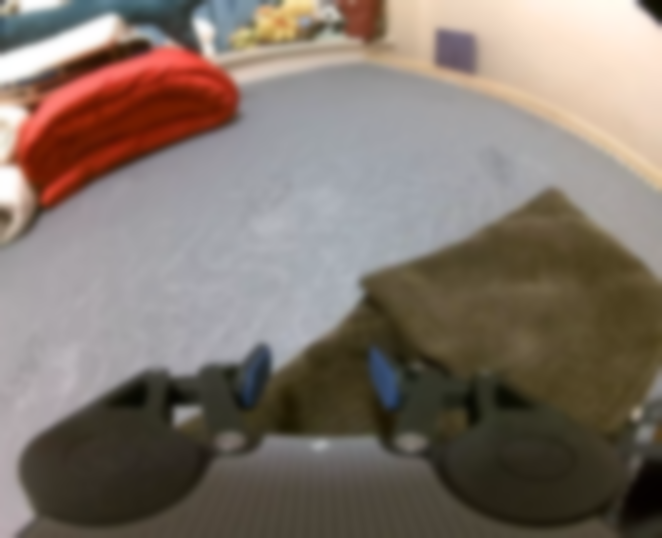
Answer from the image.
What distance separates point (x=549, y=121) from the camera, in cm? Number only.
68.2
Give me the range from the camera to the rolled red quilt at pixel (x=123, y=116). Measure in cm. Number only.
51.2
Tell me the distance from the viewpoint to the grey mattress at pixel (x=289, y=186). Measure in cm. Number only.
43.2
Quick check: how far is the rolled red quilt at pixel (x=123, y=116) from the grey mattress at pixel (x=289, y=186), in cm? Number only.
46.7
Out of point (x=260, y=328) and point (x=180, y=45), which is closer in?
point (x=260, y=328)
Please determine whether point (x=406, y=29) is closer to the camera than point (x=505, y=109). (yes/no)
No.
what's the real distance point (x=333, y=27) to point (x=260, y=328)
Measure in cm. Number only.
164.1
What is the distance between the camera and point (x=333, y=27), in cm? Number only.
119.9
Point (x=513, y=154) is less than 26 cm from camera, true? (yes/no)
No.
